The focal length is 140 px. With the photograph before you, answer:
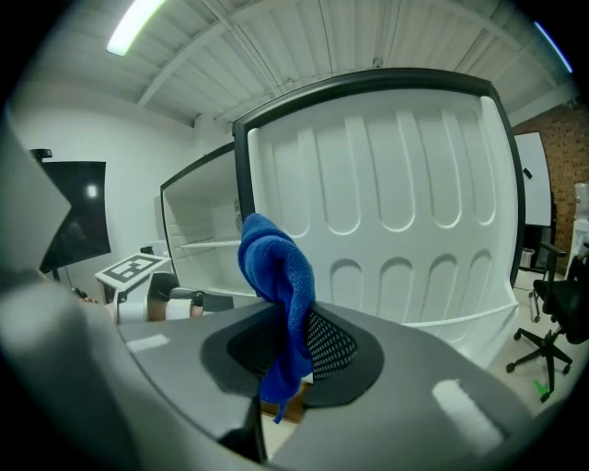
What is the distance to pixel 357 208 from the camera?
0.146 m

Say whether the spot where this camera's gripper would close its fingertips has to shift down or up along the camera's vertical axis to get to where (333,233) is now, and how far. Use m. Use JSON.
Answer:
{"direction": "up", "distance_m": 0.052}

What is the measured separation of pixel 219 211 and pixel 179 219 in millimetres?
167

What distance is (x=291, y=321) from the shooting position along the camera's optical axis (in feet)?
0.299

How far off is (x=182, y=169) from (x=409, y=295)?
54.6 cm

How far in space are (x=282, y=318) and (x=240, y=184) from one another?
17.7 cm

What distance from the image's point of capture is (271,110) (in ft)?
0.494

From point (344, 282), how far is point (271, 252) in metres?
0.115

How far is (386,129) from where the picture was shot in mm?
117

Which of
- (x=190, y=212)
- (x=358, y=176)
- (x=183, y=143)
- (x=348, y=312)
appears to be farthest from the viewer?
(x=183, y=143)

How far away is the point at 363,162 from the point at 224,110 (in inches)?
109.14

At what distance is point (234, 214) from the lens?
1.708 ft

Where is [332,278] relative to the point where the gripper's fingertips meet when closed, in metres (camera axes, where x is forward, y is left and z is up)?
(0.063, -0.053, -0.005)

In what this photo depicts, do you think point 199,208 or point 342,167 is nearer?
point 342,167

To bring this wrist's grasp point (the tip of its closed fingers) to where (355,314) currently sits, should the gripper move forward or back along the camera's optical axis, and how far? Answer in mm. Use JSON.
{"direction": "back", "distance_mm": 29}

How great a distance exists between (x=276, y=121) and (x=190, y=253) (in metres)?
0.513

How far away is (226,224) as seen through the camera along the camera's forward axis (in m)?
0.535

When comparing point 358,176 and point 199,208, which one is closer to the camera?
point 358,176

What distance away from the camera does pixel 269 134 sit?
0.551 feet

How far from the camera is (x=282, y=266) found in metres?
0.097

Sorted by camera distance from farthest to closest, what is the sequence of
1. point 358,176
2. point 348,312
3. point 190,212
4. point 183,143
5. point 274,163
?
point 183,143
point 190,212
point 274,163
point 358,176
point 348,312

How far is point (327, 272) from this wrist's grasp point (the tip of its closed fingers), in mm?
79

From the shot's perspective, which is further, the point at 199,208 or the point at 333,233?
the point at 199,208

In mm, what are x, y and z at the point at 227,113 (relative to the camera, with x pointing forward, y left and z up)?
(1781, 1163, 2016)

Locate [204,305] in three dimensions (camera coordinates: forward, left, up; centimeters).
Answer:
(9.6, 7.6, -6.1)

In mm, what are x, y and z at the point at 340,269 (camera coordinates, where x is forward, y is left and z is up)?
(163, -55, -46)

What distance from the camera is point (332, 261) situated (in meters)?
0.166
